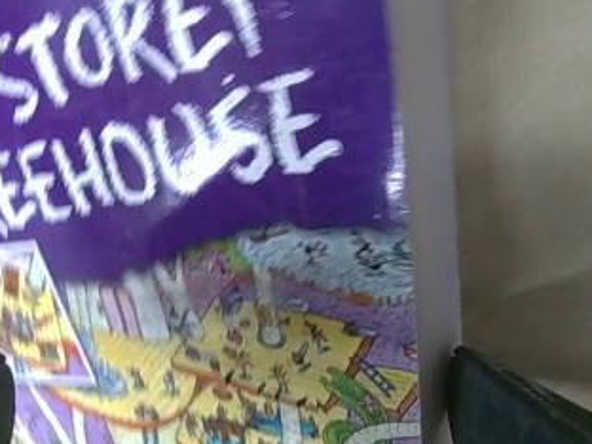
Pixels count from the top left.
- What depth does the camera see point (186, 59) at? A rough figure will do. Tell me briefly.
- The depth is 12 cm.
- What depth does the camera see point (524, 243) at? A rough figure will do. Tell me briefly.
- The depth is 14 cm.
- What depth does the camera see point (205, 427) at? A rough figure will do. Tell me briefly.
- The depth is 15 cm.
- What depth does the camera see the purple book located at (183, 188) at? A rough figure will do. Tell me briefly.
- The depth is 13 cm.
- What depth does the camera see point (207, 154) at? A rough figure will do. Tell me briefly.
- The depth is 12 cm.
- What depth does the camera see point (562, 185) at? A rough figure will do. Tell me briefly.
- The depth is 13 cm.
